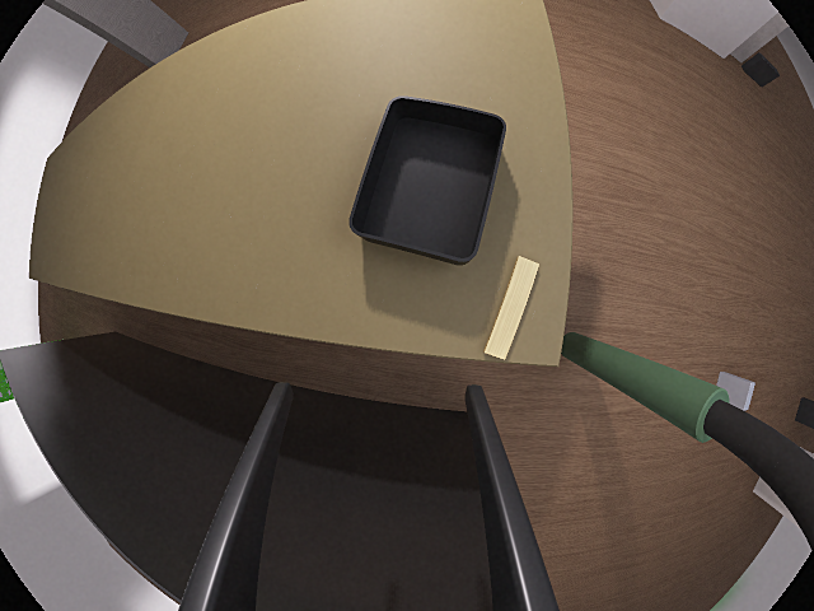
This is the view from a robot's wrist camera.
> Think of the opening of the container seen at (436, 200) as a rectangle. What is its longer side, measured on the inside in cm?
approx. 15.5 centimetres
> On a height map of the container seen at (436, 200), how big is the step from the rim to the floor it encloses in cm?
approx. 4.1 centimetres
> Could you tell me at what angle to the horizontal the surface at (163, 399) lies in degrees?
approx. 90°
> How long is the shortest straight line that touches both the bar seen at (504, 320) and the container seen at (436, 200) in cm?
approx. 4.6 centimetres
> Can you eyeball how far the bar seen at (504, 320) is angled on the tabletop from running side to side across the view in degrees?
approx. 71°
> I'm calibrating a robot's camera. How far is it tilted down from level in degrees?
approx. 82°
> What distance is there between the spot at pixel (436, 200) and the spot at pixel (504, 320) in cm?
approx. 14.5 centimetres
